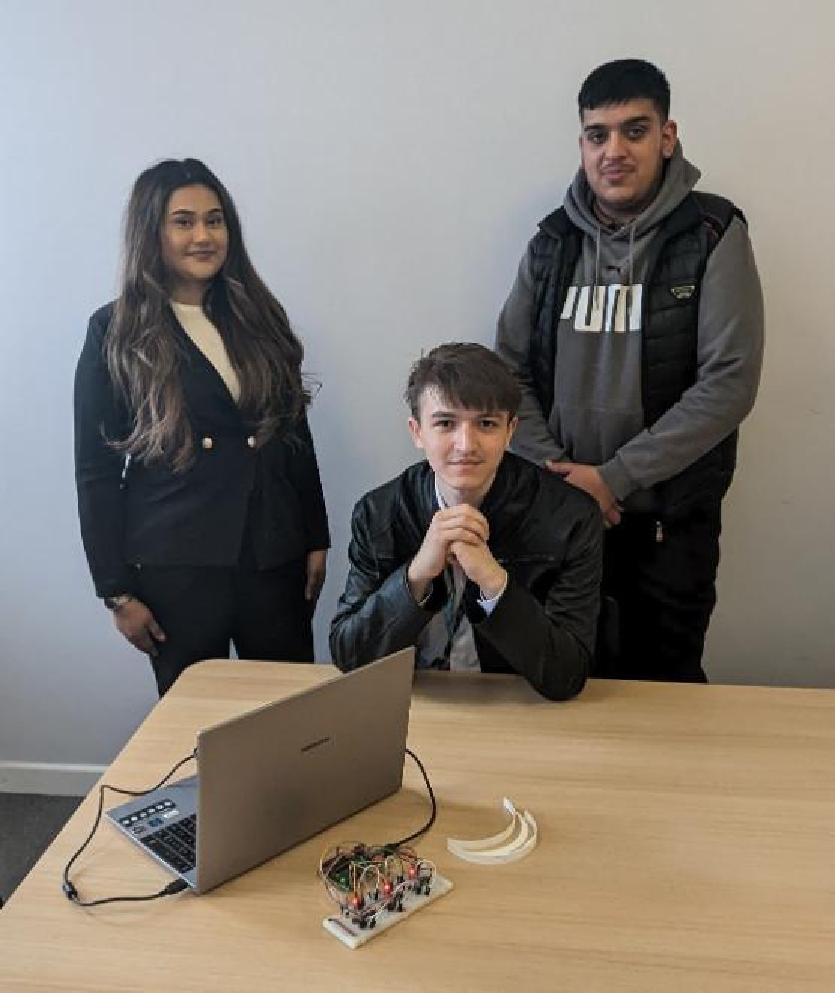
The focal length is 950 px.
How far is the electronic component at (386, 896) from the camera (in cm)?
106.5
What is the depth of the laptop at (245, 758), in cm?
111.9
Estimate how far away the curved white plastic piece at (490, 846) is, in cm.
114.0
